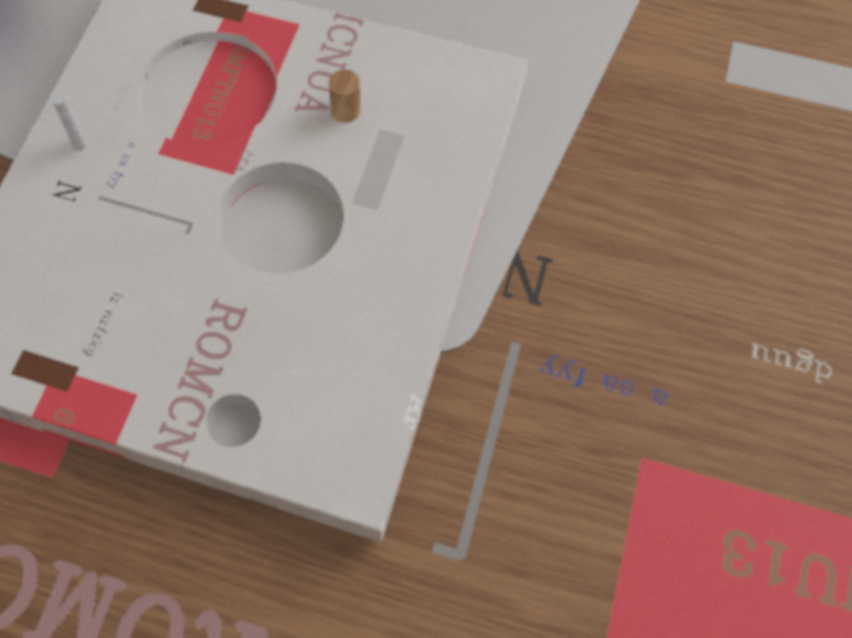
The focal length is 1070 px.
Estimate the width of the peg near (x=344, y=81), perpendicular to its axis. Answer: 0.4 inches
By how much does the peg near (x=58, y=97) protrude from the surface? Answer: 1.1 inches
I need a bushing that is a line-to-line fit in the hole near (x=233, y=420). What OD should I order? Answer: 0.6 inches
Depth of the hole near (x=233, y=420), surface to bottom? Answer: 0.4 inches
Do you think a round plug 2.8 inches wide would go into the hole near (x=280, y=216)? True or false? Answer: False
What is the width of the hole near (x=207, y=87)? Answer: 1.8 inches
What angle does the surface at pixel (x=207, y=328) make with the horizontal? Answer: 0 degrees
